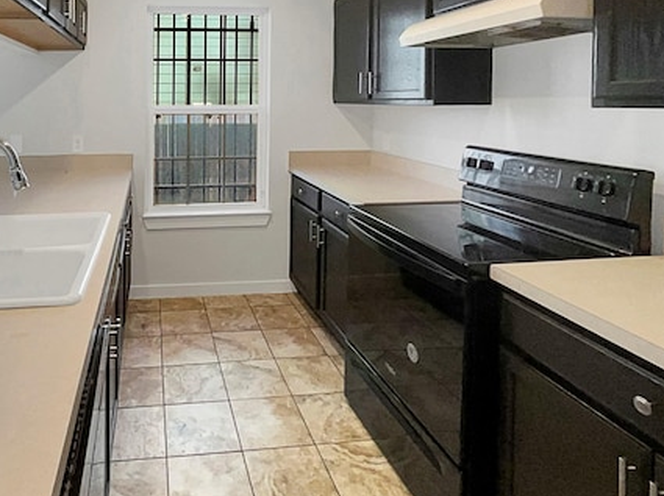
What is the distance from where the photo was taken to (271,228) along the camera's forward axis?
17.6 feet

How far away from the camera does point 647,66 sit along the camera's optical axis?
1878mm

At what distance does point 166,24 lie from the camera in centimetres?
511

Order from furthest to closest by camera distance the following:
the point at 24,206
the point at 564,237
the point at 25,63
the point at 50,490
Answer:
the point at 25,63, the point at 24,206, the point at 564,237, the point at 50,490

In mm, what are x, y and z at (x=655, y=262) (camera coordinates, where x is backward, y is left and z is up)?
(-2177, -888, -43)

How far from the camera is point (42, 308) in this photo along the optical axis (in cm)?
158

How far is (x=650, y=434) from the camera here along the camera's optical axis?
146 cm

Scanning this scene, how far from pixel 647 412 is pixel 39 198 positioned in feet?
9.13

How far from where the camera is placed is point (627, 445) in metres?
1.53

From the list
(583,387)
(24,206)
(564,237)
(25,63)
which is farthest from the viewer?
(25,63)

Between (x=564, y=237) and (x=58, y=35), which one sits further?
(x=58, y=35)

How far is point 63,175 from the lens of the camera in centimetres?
461

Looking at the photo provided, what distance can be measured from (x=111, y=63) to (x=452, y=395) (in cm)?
357

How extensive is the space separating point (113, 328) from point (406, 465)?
1.15 metres

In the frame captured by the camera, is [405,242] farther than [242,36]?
No

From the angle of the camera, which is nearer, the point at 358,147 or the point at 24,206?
the point at 24,206

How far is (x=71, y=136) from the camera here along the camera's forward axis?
4880 millimetres

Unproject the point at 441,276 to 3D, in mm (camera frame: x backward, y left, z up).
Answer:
(-2265, -317, -85)

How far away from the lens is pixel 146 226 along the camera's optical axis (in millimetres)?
5130

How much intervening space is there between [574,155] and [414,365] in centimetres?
102

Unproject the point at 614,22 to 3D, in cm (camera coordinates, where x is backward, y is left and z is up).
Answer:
(-200, -71, 56)

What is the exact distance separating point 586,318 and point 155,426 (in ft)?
6.71

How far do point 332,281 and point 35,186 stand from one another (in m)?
1.65
